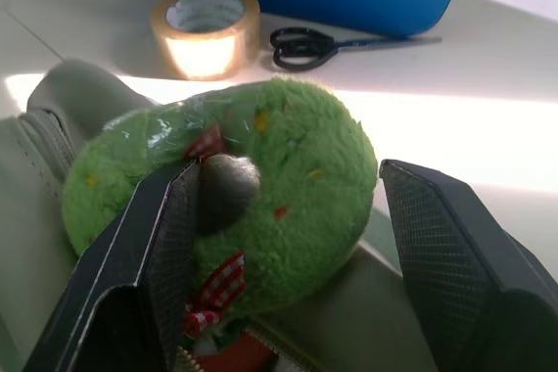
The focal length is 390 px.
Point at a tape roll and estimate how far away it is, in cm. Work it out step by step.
Pixel: (206, 24)
Endpoints: (154, 31), (258, 31)
Apparent size = 258 - 154 = 104 px
Actual size ≈ 9.4 cm
Distance = focal length · actual size / apparent size = 390 · 9.4 / 104 = 35.2 cm
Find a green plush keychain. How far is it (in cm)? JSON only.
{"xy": [303, 152], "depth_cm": 9.2}
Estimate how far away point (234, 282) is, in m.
0.09
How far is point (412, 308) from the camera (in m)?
0.08
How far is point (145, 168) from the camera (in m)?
0.10
